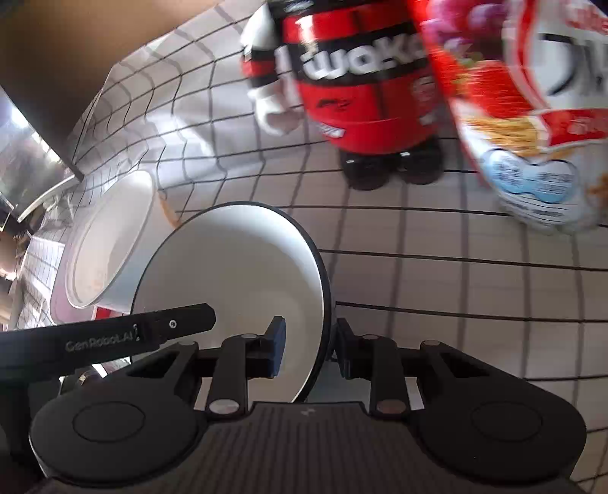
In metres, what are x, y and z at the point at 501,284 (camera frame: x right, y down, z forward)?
(0.130, 0.019, 0.157)

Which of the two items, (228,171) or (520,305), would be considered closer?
(520,305)

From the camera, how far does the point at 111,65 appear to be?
23.7 cm

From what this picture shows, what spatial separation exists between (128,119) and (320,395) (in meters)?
0.383

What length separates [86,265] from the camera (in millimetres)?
242

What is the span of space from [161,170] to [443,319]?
0.333m

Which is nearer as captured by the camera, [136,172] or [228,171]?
[136,172]

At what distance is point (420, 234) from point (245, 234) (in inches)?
4.79

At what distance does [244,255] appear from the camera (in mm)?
166

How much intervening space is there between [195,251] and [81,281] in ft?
0.582

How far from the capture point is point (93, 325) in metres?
0.091

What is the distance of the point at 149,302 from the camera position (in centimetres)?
15.5

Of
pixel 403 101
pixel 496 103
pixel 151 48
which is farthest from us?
pixel 151 48

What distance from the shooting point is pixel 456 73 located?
9.6 cm

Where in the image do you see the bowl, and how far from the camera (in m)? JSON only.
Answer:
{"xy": [236, 266], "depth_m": 0.169}

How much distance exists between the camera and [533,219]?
0.466ft

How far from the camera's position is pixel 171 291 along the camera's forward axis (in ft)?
0.538

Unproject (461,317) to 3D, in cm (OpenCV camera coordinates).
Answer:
(9.9, 4.0, 16.0)
